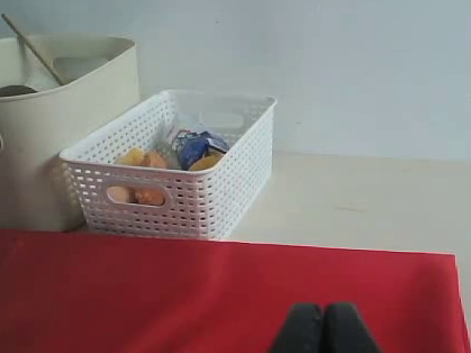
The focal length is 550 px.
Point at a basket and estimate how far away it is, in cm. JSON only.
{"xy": [205, 205], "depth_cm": 48.3}
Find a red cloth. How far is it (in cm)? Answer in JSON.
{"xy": [108, 345], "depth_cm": 39.1}
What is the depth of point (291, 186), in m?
0.635
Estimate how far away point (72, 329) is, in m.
0.404
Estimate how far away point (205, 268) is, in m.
0.468
